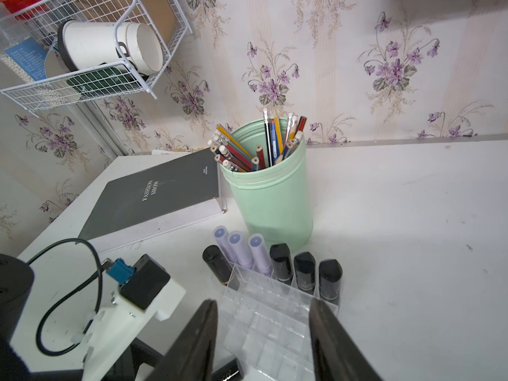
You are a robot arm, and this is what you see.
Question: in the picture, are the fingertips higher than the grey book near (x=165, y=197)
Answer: No

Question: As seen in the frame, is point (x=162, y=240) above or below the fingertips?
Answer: Above

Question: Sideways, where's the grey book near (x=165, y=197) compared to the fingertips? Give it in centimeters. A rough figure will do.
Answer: Left 18 cm

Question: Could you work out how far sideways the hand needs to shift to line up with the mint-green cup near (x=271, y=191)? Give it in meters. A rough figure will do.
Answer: Right 0.01 m

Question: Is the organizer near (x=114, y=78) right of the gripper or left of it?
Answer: Left

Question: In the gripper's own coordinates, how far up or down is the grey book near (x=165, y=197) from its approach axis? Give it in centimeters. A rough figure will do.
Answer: Down 11 cm

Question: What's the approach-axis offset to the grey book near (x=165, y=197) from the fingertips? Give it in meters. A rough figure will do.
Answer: Approx. 0.29 m

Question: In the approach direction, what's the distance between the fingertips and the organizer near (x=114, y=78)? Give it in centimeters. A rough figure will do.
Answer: Approx. 29 cm

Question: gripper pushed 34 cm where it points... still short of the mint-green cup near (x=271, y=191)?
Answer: No

